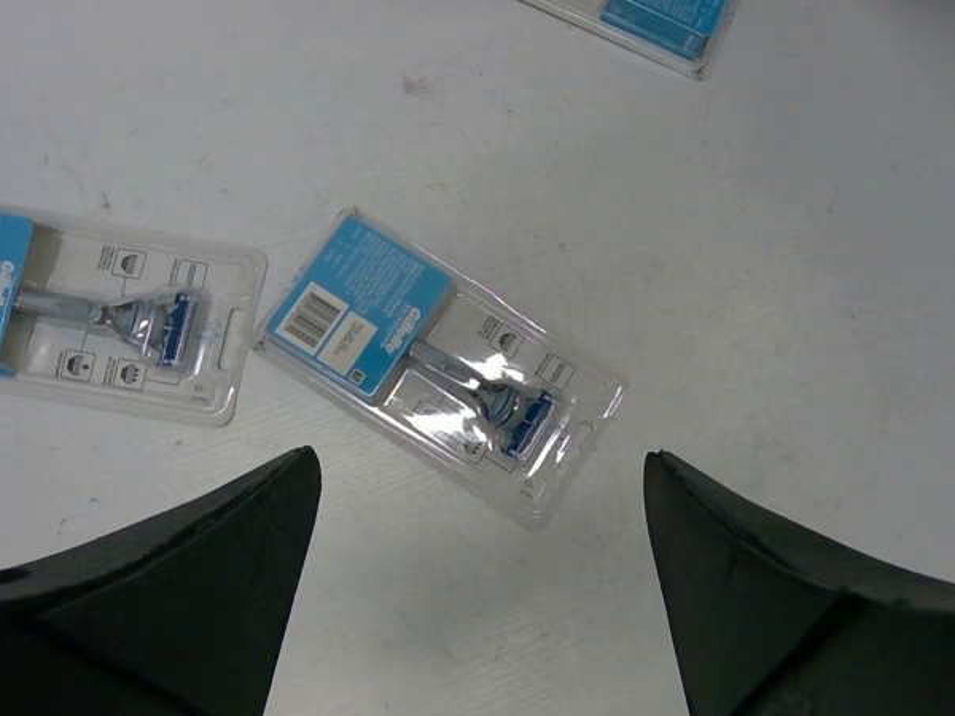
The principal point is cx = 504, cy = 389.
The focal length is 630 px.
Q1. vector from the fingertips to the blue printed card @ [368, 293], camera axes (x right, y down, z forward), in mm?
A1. (-69, -69, 189)

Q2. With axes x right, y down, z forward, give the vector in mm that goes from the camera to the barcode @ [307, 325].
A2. (-105, -34, 333)

